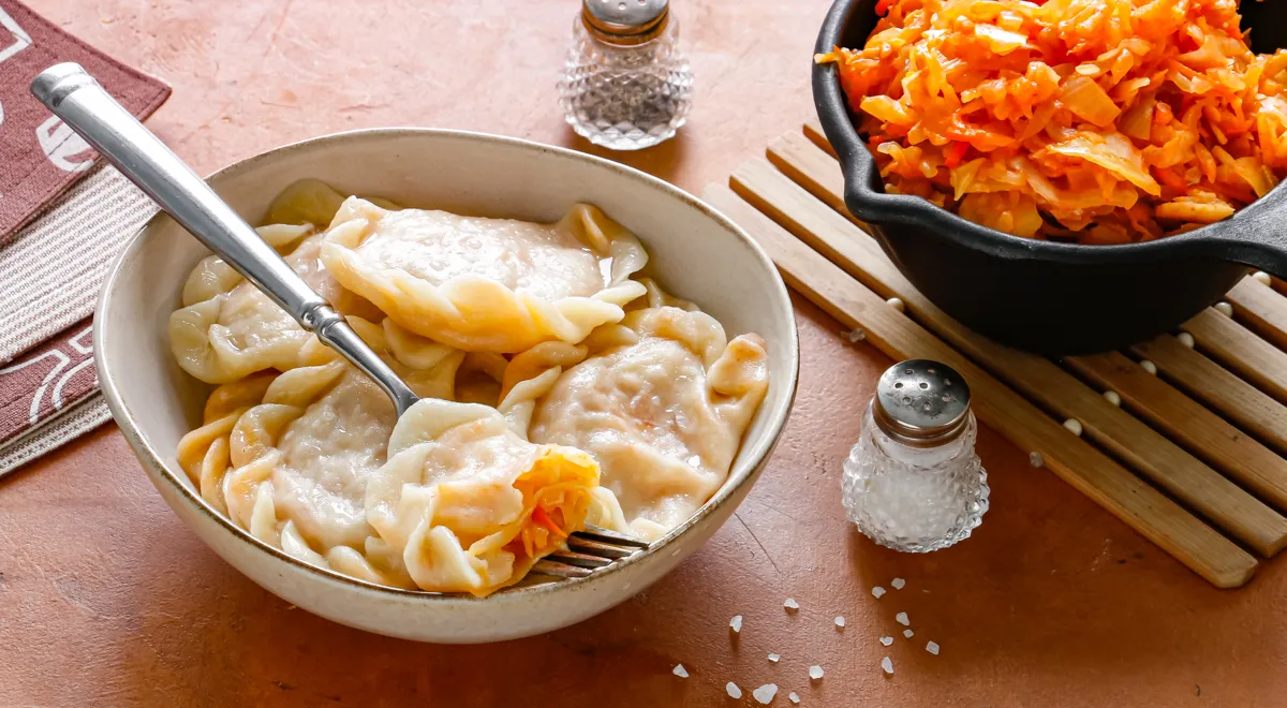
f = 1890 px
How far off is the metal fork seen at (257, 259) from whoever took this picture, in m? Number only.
0.524
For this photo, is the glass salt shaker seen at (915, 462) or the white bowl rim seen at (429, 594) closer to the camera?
white bowl rim
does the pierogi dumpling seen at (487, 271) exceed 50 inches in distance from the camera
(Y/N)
N
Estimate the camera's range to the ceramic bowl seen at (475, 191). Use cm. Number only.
58.5
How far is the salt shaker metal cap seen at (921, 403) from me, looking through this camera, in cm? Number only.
52.1
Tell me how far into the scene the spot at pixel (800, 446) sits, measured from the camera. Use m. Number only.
0.582
